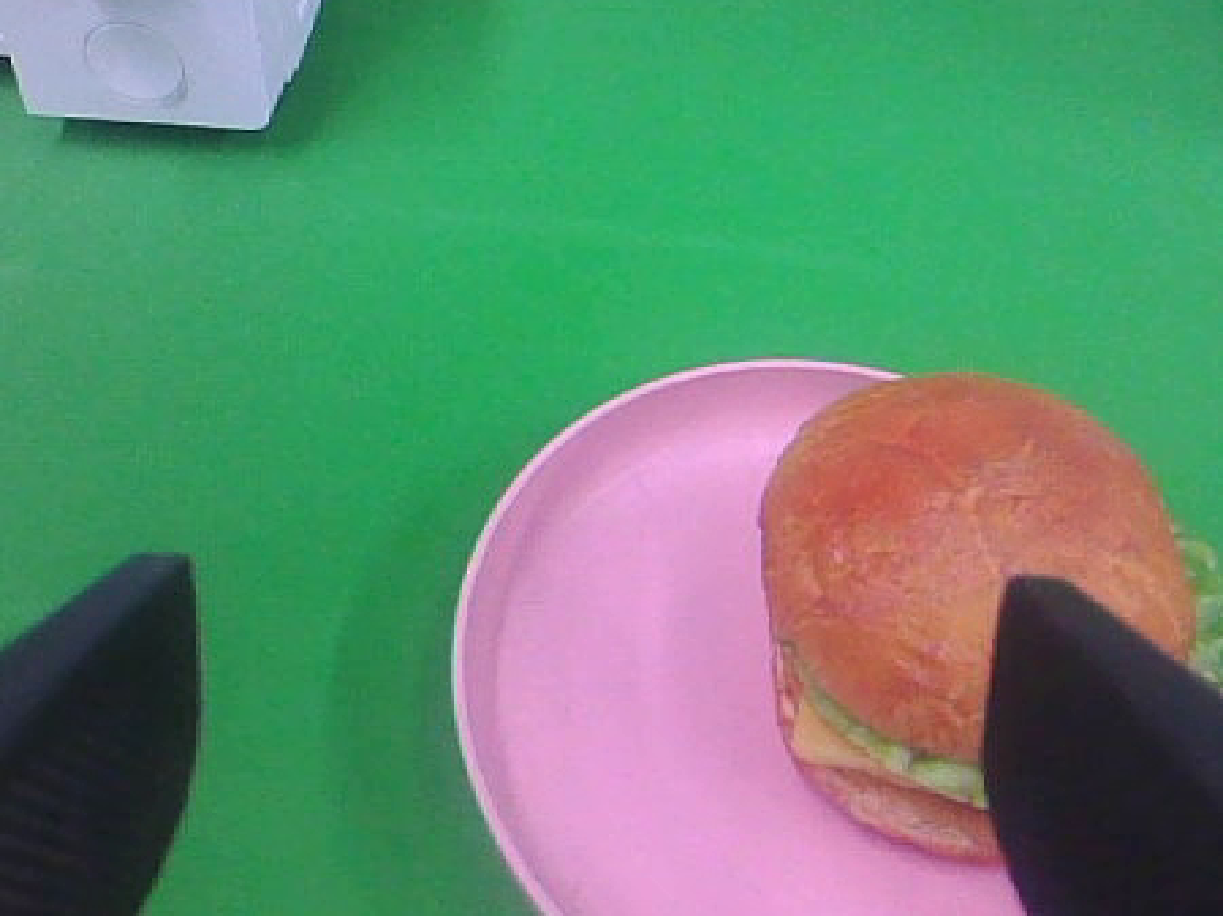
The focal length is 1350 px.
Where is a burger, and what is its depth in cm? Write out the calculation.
Location: (963, 577)
Edge pixels: (783, 735), (1138, 456)
Size in the image = √((1138 − 783)² + (735 − 456)²) = 452 px
Real size ≈ 11.3 cm
Distance from the camera = focal length × real size ÷ size in the image = 1350 × 11.3 ÷ 452 = 33.8 cm
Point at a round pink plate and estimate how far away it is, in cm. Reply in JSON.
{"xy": [612, 710], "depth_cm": 37.4}
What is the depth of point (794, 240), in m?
0.524
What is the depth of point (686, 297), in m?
0.499
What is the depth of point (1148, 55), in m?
0.625
